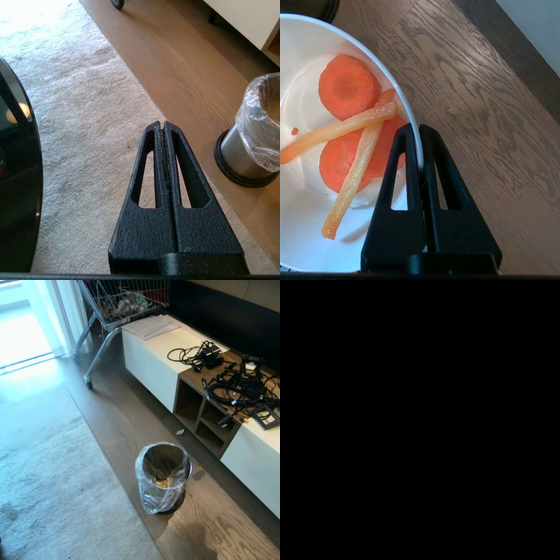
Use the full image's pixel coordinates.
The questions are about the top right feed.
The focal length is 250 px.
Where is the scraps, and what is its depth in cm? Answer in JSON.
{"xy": [347, 87], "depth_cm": 13.2}
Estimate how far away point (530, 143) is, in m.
0.713
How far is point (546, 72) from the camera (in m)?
0.646
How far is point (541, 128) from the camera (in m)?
0.696
